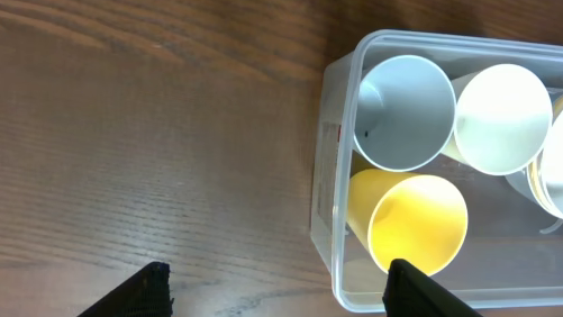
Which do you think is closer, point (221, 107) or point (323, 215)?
point (323, 215)

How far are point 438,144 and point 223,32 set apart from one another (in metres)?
0.19

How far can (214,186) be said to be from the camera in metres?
0.32

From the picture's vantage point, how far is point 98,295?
0.31m

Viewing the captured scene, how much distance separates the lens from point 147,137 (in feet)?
0.97

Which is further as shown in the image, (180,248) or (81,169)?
(180,248)

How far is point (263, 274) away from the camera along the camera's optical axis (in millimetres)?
338

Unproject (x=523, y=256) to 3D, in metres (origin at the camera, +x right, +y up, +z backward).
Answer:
(0.254, -0.103, -0.391)

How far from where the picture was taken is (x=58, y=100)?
0.28 metres

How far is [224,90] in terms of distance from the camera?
0.30m

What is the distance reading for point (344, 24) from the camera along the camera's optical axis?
0.32m

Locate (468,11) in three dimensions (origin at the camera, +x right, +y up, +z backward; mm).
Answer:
(173, 136, -338)

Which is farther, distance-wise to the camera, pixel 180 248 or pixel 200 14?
pixel 180 248

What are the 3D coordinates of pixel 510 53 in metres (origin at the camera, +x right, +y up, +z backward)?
(0.154, 0.071, -0.246)

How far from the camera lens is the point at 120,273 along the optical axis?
1.017 feet

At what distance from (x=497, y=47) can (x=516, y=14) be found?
15.1cm

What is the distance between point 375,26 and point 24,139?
306 mm

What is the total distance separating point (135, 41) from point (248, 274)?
0.22m

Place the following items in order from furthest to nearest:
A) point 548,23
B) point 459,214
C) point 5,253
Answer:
point 548,23 → point 5,253 → point 459,214

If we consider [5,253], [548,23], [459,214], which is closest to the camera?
[459,214]

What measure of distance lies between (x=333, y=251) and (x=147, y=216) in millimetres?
162

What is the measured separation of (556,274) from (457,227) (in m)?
0.16

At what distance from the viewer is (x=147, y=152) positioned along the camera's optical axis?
29.9 cm
